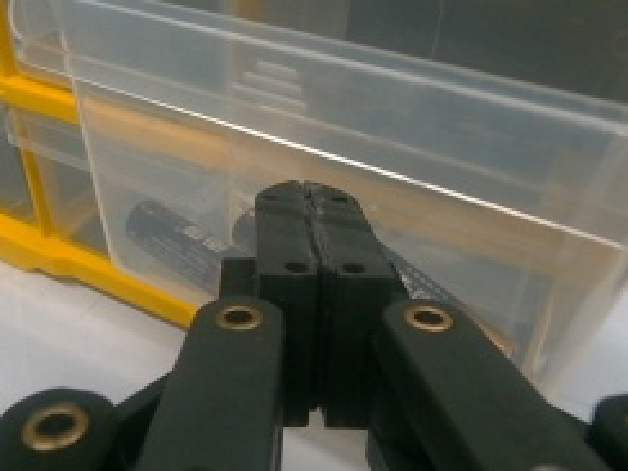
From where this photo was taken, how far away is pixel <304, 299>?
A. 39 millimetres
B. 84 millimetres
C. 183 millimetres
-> B
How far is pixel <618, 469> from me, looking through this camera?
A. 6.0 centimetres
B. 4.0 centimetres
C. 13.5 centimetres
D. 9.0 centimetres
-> A
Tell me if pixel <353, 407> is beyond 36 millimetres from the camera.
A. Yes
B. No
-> A
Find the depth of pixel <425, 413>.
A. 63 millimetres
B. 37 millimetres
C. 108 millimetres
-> A
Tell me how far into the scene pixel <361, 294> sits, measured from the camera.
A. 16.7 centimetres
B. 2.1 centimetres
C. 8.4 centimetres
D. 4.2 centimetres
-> C
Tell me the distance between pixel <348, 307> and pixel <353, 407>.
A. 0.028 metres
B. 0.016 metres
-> B
